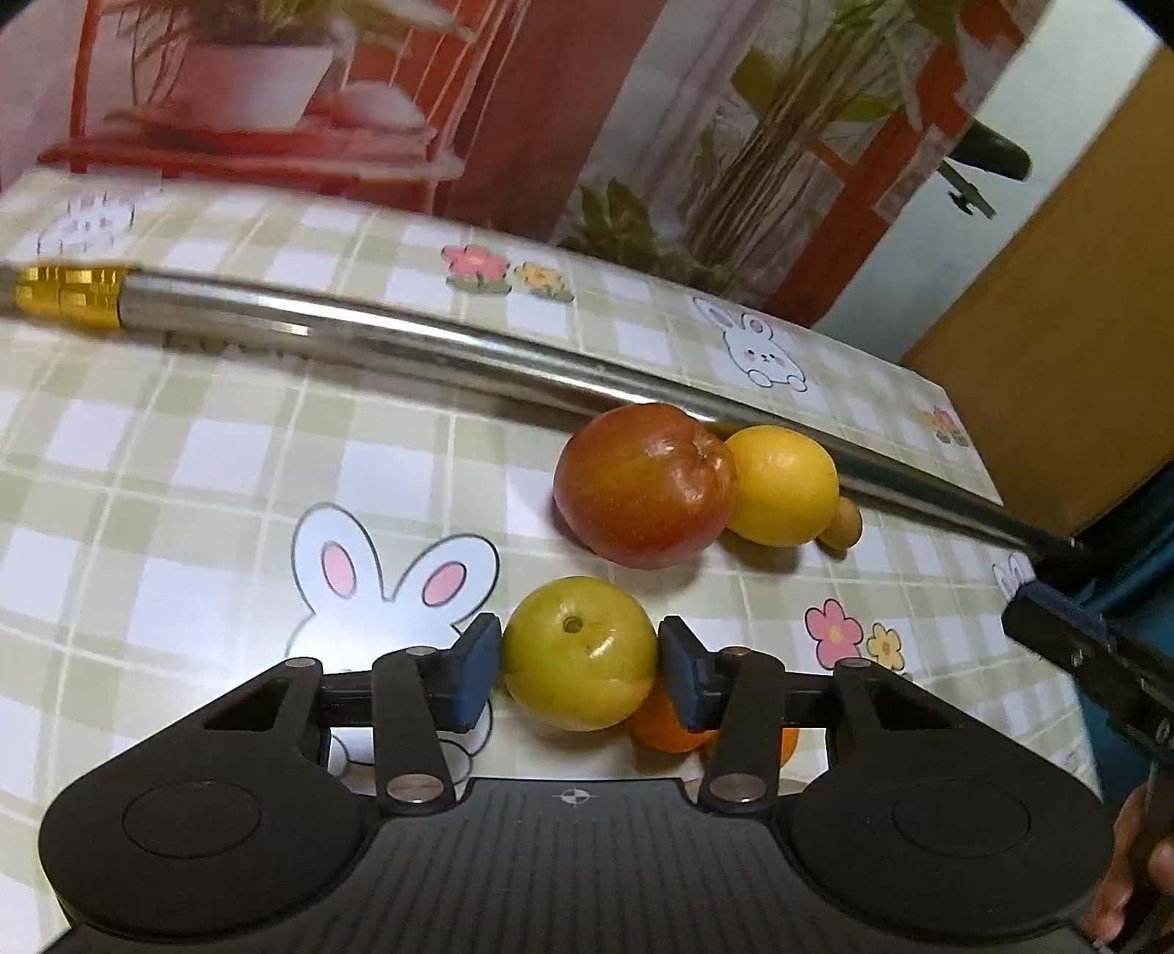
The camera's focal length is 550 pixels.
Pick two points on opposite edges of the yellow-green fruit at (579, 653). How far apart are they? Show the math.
Physical span ~ 4.4 cm
Opposite edges: (579, 577), (579, 731)
Span in pixels = 731 - 577 = 154 px
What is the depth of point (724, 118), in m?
0.42
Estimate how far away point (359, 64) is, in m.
0.33
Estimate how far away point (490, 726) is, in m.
0.16
